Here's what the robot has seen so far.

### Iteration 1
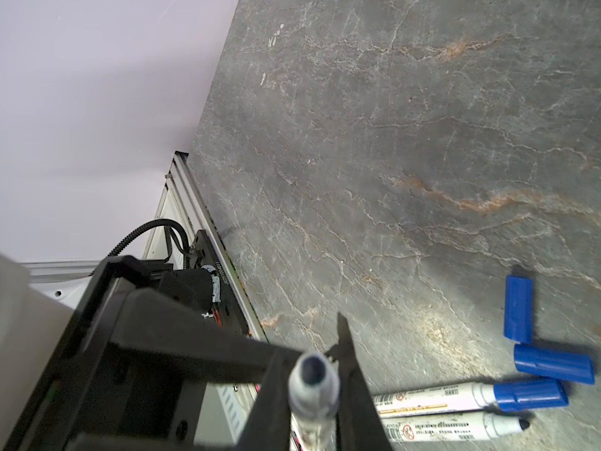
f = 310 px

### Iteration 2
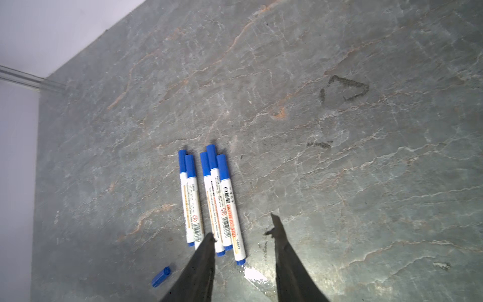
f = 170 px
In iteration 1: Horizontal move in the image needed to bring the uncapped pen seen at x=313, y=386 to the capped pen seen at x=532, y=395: right.
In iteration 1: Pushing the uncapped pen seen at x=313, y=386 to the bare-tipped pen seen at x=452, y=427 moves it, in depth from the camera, farther
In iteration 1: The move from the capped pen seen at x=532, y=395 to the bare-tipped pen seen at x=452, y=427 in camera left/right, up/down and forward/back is 3.2 centimetres left, 3.6 centimetres down and 2.8 centimetres forward.
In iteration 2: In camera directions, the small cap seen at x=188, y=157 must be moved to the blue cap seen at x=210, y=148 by 3.7 centimetres right, 1.4 centimetres up and 1.6 centimetres back.
